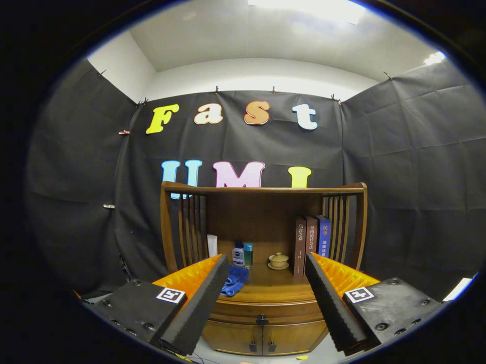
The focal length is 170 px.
Please estimate how far the bench at (274,288) lies from the blue cloth at (235,280). Measure in inches. 5.2
Is the blue cloth at (235,280) set back farther from the camera than the small bottle at (239,254)? Answer yes or no. no
How far from the camera would you say the lidded ceramic cup at (278,261) is (inches)? 22.0
what is distance of the bench at (274,288) to the camera
Measure in inches. 16.5
what is distance of the spot at (301,122) to the camera
Measure in inches. 44.3
How much deeper does the spot at (308,107) sit in the image than the spot at (232,304) (inches)? 32.4
If you measured straight from the small bottle at (239,254) to the lidded ceramic cup at (278,261) with a ruler, what would you get (inches)? 6.7
Compute the depth of the spot at (174,184) in camera coordinates. Measure in inches. 15.9
